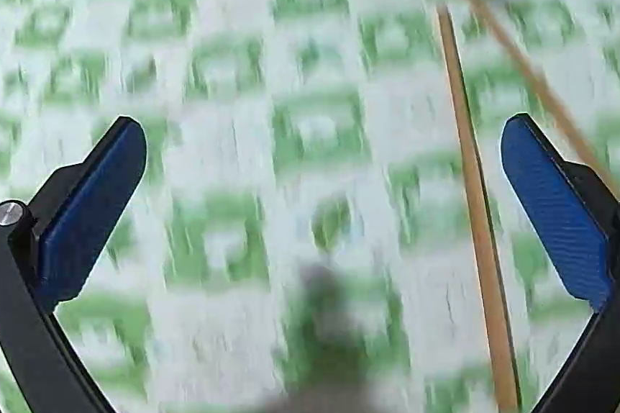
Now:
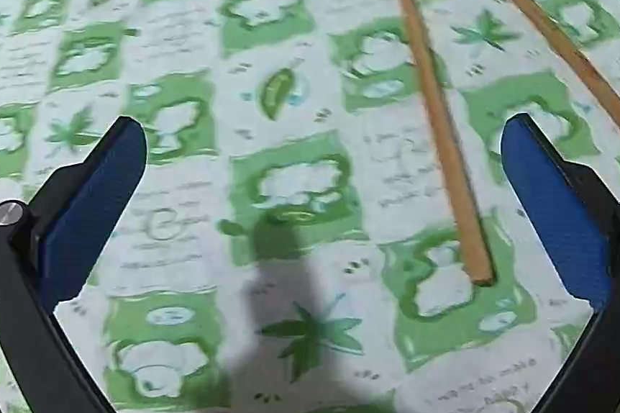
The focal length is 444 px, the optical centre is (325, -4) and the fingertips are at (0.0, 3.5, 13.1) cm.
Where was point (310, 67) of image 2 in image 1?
[365, 200]
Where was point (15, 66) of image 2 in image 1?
[44, 148]
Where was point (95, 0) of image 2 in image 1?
[131, 84]
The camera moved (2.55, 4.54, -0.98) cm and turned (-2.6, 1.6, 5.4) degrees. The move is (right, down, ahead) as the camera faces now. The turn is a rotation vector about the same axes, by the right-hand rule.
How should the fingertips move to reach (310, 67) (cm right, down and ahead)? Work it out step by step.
Same point in image 1: (365, 200)
Lens distortion: too large to triangulate
Depth ~ 18.5 cm
Right of the camera = (x - centre x) * depth / focal length = (310 - 325) * 18.5 / 444 = -0.6 cm
Down from the camera = (y - centre y) * depth / focal length = (67 - (-4)) * 18.5 / 444 = 3.0 cm
Offset = (right, down, depth) - fingertips = (-0.6, 3.0, 18.5) - (0.0, 3.5, 13.1) = (-0.6, -0.5, 5.4) cm
If I closed now, would that point be between the fingertips? no
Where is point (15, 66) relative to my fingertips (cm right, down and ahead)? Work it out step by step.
Same point in image 1: (44, 148)
Lens distortion: too large to triangulate
Depth ~ 19.9 cm
Right of the camera ~ -17.1 cm
Down from the camera ~ 3.8 cm
Offset = (right, down, depth) - fingertips = (-17.1, 3.8, 19.9) - (0.0, 3.5, 13.1) = (-17.1, 0.3, 6.8) cm
If I closed now, would that point be between the fingertips? no
